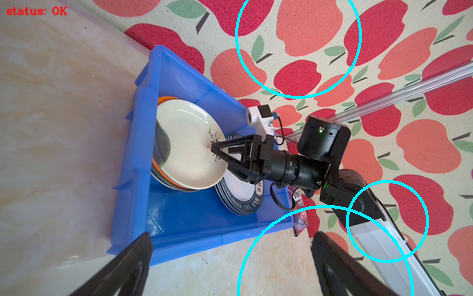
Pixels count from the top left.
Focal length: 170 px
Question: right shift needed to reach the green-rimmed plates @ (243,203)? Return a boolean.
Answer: true

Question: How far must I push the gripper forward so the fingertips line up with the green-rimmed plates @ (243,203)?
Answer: 212 mm or so.

